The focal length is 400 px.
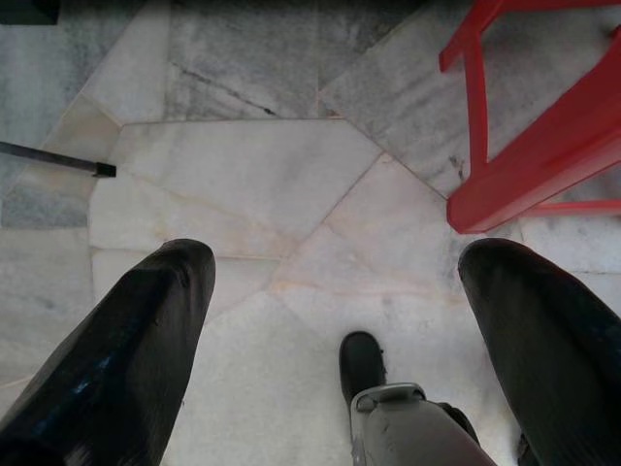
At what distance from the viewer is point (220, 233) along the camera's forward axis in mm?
681

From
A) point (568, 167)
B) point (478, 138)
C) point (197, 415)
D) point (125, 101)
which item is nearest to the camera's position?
point (568, 167)

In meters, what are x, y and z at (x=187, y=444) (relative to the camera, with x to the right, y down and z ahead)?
(-0.201, 0.340, 0.639)

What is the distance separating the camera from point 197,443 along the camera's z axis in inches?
25.11

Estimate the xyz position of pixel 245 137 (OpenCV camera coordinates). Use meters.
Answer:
(-0.117, -0.172, 0.700)

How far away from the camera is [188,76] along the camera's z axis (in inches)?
28.53

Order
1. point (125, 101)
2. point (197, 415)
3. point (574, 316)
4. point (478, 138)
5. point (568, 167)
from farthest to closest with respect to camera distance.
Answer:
1. point (125, 101)
2. point (197, 415)
3. point (478, 138)
4. point (568, 167)
5. point (574, 316)

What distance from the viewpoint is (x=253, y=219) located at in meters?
0.679

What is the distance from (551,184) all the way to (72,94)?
808mm

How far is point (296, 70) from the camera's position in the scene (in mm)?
708

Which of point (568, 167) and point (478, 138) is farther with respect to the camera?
point (478, 138)

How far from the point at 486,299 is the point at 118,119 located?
78.3 cm

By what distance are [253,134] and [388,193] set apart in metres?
0.259

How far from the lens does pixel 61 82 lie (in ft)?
2.455

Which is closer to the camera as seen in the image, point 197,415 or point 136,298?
point 136,298

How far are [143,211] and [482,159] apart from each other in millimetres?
559

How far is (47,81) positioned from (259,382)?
2.265ft

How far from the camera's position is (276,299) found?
0.658 m

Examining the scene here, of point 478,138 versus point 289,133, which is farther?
point 289,133

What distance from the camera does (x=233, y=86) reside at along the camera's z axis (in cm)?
71.4

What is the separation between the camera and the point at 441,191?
65.8 cm

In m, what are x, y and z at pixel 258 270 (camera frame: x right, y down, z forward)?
(-0.090, 0.061, 0.667)

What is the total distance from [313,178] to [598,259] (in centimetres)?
47.8
